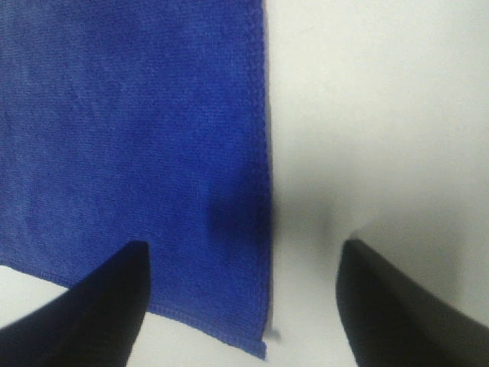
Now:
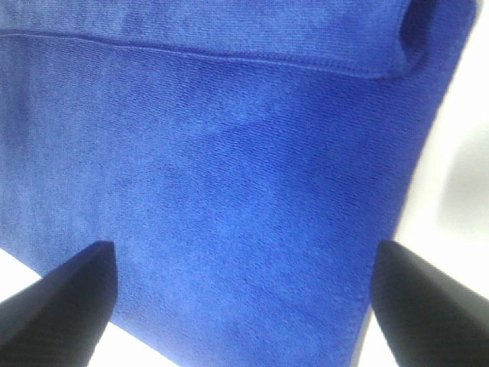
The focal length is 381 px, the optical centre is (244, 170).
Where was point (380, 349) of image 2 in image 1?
out of view
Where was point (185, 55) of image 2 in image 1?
out of view
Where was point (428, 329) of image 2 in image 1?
on the gripper
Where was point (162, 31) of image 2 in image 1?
out of view
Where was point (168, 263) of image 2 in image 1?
out of view
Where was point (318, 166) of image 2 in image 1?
out of view
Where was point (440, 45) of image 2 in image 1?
out of view
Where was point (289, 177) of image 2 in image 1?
out of view
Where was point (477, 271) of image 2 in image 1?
out of view
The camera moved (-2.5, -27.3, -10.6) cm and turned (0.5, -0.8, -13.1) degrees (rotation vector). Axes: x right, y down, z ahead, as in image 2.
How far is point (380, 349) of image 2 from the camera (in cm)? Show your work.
Match in image 1: out of view, so can't triangulate
Depth ≈ 17.8 cm
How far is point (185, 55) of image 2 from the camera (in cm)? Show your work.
Match in image 1: out of view, so can't triangulate
Depth ≈ 19.4 cm
